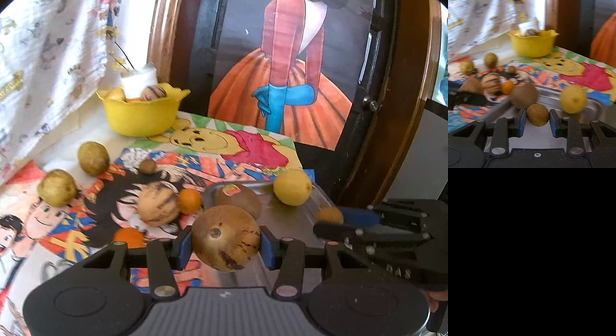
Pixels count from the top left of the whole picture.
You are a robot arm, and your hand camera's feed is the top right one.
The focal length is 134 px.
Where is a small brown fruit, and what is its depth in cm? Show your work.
Pixel: (537, 114)
Edge pixels: (529, 106), (546, 123)
Size in the image = sqrt((546 - 529)^2 + (123 - 106)^2) = 24 px
Actual size ≈ 2.5 cm
Depth = focal length * actual size / size in the image = 134 * 2.5 / 24 = 14.0 cm
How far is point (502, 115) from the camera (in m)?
0.250
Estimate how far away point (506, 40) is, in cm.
59.8
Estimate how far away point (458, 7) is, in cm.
35.4
